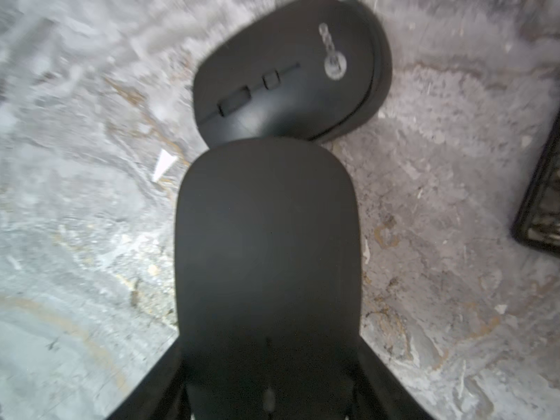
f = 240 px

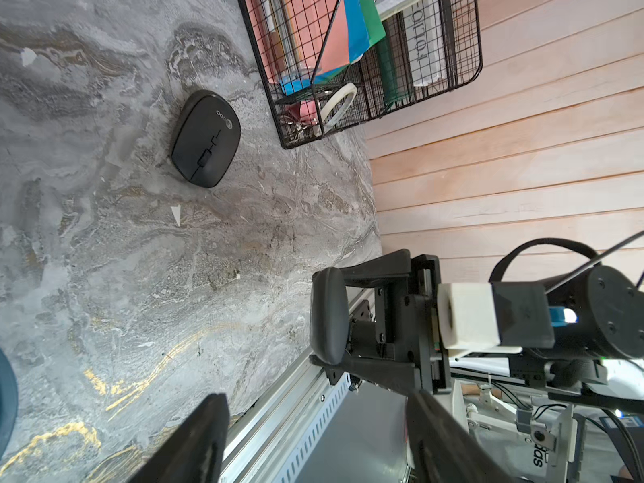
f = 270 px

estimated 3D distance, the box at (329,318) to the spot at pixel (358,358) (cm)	6.9
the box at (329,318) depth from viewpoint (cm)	15.2
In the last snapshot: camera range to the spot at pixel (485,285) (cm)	14.3
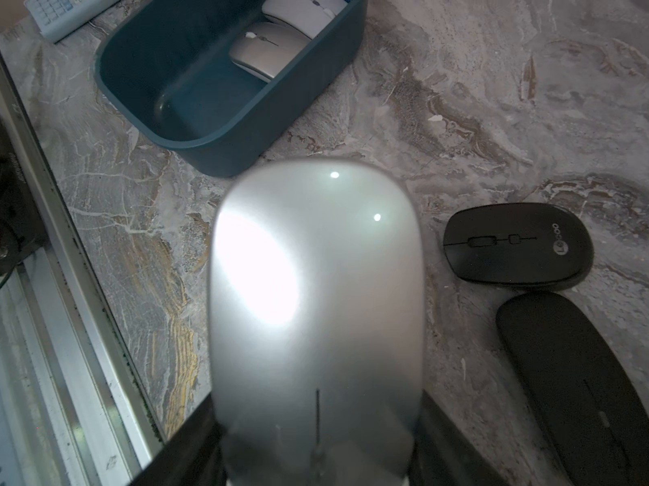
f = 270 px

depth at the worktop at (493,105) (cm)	25.3
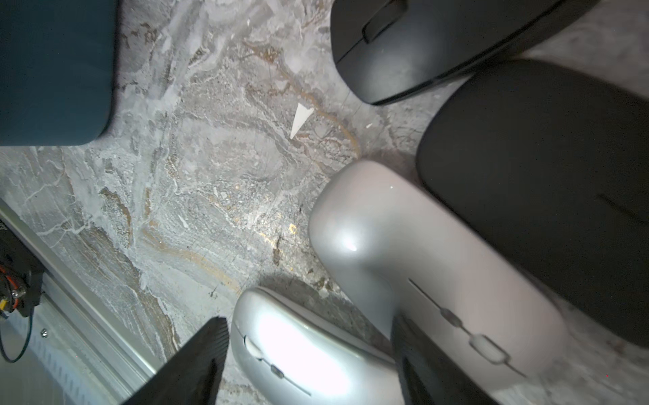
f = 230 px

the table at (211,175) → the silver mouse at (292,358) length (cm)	11.3
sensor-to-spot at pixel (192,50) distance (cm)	14.6
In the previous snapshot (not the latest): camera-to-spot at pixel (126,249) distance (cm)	24.8
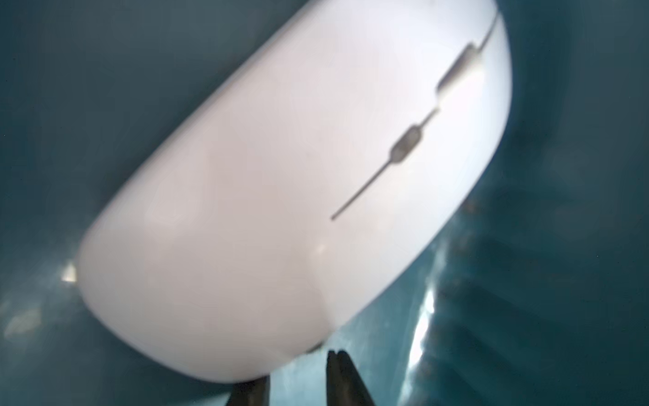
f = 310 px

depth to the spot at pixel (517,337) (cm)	9.7
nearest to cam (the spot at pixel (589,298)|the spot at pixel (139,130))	spot at pixel (139,130)
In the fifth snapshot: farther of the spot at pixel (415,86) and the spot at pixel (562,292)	spot at pixel (562,292)
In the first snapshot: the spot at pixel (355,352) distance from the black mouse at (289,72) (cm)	10.1
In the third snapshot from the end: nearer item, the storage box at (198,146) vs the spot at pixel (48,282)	storage box at (198,146)
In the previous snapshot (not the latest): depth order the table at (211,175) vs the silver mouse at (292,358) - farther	table
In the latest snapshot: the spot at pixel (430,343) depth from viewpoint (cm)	12.0
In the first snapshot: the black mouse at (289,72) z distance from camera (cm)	9.9
